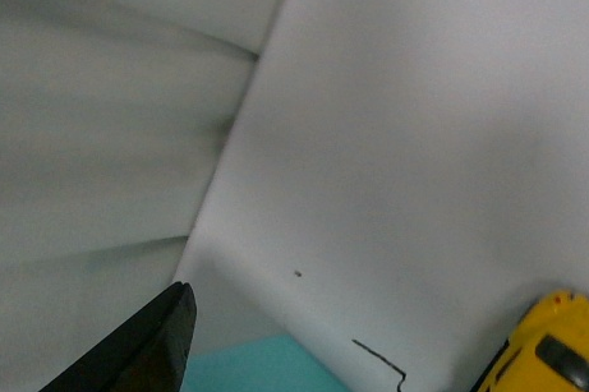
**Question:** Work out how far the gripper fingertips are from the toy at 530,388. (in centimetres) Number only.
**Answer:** 12.8

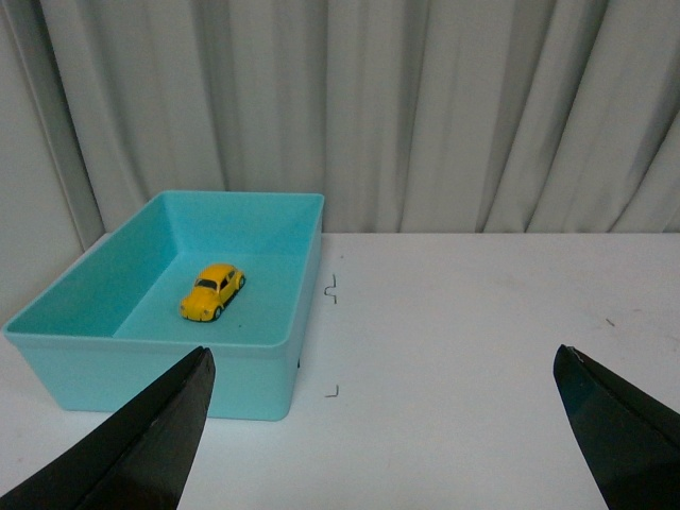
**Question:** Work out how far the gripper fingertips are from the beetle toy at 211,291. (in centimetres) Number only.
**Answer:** 42.6

